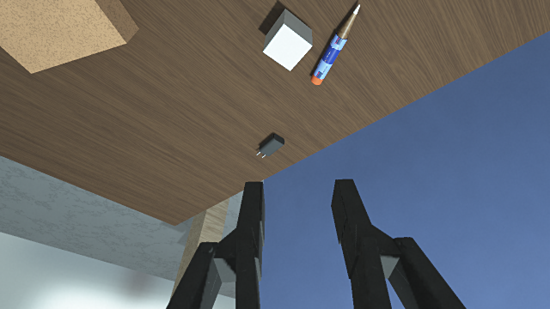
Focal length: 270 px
Distance from the claw tips to the box at pixel [62, 30] is estimated at 0.373 m.
The camera sees the cube at pixel [288, 40] at a depth of 0.317 m.
The left-right offset of the marker at pixel [333, 50] with respect to the end effector is 0.066 m right.
I need to move sideways to line up with the charger at pixel [271, 145], and the move is 0.017 m left.
To be level with the charger at pixel [271, 145], the gripper must still advance 0.295 m.
Along where the gripper points, the separation between its tips and the marker at pixel [333, 50] is 0.259 m.
